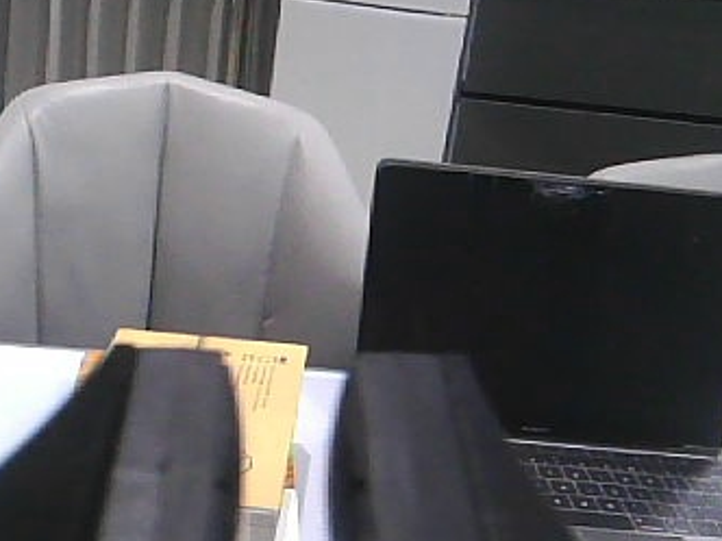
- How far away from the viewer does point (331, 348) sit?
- approx. 43.9 in
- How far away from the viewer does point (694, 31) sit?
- approx. 137.7 in
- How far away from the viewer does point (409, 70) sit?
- approx. 130.9 in
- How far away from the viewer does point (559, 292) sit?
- approx. 33.1 in
